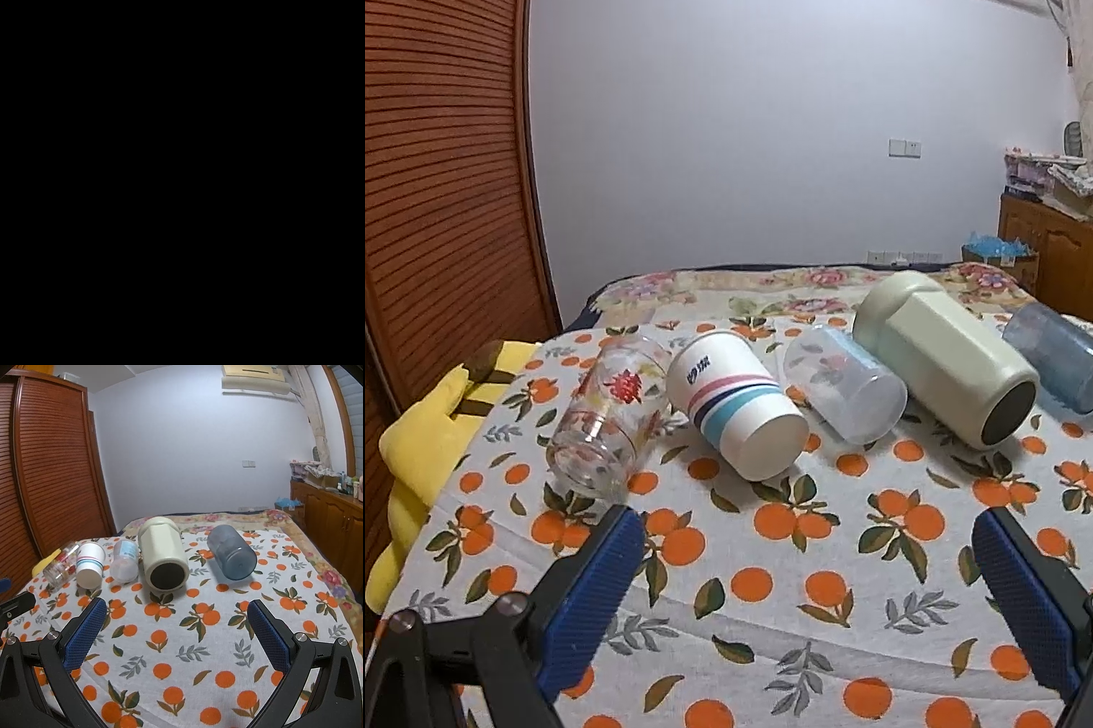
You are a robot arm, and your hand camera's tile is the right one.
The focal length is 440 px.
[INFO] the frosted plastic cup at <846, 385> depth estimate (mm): 271
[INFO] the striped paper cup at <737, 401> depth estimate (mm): 251
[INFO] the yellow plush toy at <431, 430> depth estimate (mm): 450
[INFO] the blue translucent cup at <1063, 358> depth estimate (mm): 279
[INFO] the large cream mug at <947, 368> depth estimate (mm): 255
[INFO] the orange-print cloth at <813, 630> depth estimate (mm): 171
